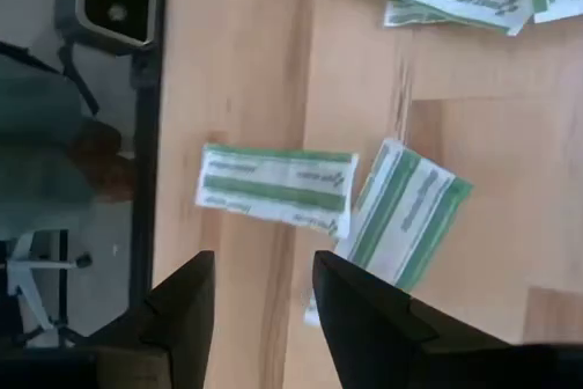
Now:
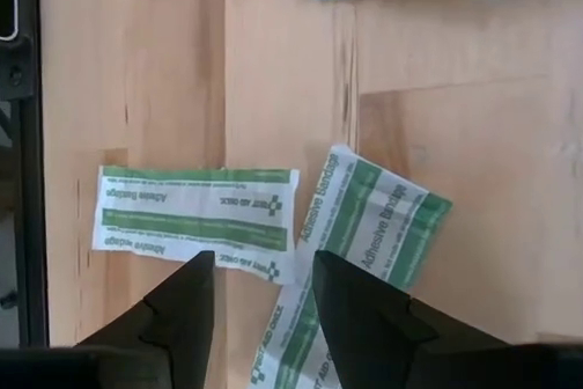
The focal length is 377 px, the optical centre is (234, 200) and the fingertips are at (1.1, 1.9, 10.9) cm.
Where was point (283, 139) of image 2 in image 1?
[349, 130]
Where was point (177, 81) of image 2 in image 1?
[270, 82]
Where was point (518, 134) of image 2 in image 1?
[530, 139]
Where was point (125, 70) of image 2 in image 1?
[230, 71]
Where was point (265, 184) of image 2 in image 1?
[332, 163]
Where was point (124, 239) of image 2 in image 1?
[220, 198]
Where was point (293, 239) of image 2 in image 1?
[350, 206]
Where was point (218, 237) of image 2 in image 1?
[293, 201]
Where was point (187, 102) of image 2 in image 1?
[277, 99]
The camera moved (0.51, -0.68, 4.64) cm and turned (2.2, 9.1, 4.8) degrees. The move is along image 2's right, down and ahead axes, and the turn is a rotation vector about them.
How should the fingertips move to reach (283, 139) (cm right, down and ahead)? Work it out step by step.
Match in image 1: (349, 130)
Lens distortion: small
Without the rotation = (349, 130) rotated by (-2.2, -9.1, -4.8) degrees = (280, 140)
Shift in x = 280 - 283 = -3 px, too small to triangulate
Depth by eye ≈ 12.1 cm
Right of the camera = (x - centre x) × depth / focal length = (283 - 234) × 12.1 / 377 = 1.6 cm
Down from the camera = (y - centre y) × depth / focal length = (139 - 200) × 12.1 / 377 = -2.0 cm
From the fingertips = (right, down, depth) - fingertips = (1.6, -2.0, 12.1) - (1.1, 1.9, 10.9) = (0.5, -3.9, 1.2) cm
Between the fingers? no
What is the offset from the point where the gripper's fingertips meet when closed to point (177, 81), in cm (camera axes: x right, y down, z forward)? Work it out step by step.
Match in image 1: (270, 82)
Lens distortion: small
Without the rotation = (270, 82) rotated by (-2.2, -9.1, -4.8) degrees = (201, 98)
Shift in x = 201 - 177 = 24 px
Pixels from centre = 201 - 234 = -33 px
Depth = (focal length × move right - pixels from centre × move ahead) / shift = (377 × 0.51 - (-33) × 4.64) / 24 = (192.27 - (-153.12)) / 24 = 345.39 / 24 = 14.4 cm
Right of the camera = (x - centre x) × depth / focal length = (177 - 234) × 14.4 / 377 = -2.2 cm
Down from the camera = (y - centre y) × depth / focal length = (81 - 200) × 14.4 / 377 = -4.5 cm
From the fingertips = (right, down, depth) - fingertips = (-2.2, -4.5, 14.4) - (1.1, 1.9, 10.9) = (-3.3, -6.4, 3.5) cm
Between the fingers? no
